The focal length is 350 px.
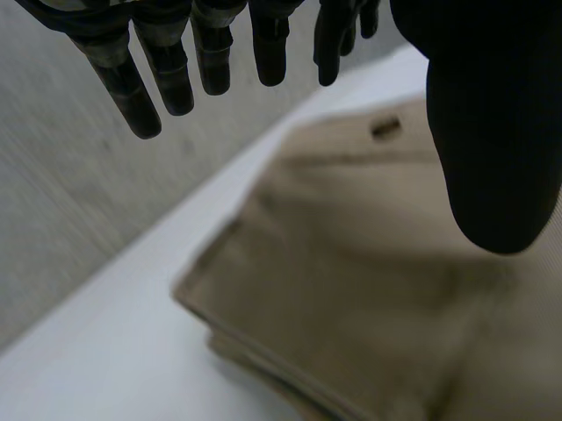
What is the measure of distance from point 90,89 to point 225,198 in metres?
0.274

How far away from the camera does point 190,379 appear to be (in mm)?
228

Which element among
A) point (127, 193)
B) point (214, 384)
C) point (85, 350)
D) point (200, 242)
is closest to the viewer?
point (214, 384)

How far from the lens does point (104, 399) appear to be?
0.258m

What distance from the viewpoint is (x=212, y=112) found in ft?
2.153

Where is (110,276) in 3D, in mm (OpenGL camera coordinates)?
(-248, -91, -494)

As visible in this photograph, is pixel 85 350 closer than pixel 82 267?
Yes

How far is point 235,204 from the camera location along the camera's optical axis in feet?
1.486

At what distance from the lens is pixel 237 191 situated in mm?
496

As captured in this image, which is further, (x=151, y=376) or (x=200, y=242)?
(x=200, y=242)

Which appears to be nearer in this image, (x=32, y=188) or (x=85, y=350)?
(x=85, y=350)

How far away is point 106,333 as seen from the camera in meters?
0.346

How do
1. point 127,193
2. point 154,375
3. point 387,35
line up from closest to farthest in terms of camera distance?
point 154,375, point 127,193, point 387,35

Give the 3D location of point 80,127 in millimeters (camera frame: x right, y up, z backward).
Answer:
(-305, 130, -518)

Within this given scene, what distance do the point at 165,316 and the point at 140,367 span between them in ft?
0.174

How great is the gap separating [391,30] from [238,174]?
2.491ft

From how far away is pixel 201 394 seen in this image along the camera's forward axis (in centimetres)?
21.2

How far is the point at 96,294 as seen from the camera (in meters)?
0.462

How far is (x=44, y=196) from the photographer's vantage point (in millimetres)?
491

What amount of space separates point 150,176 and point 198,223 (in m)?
0.176

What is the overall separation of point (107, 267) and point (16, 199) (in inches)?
6.08

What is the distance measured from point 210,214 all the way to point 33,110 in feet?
0.954

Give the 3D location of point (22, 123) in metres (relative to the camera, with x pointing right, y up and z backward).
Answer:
(-0.360, 0.125, -0.473)
